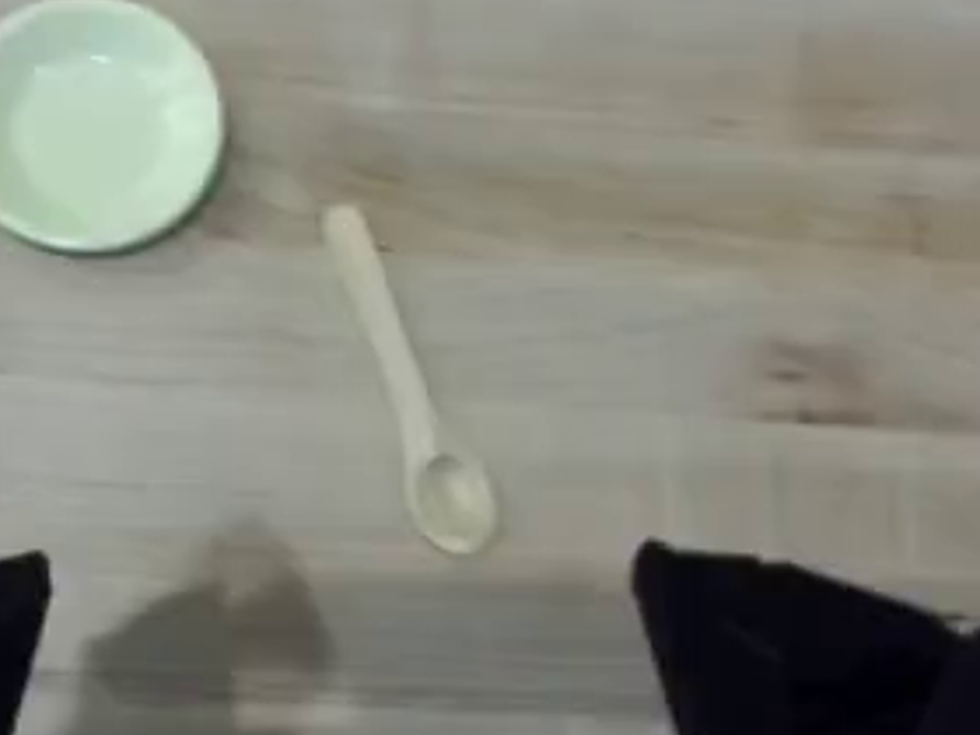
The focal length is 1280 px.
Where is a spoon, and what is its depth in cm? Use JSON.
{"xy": [407, 383], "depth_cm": 37.6}
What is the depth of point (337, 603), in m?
0.369
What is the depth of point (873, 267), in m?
0.403
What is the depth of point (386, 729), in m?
0.364
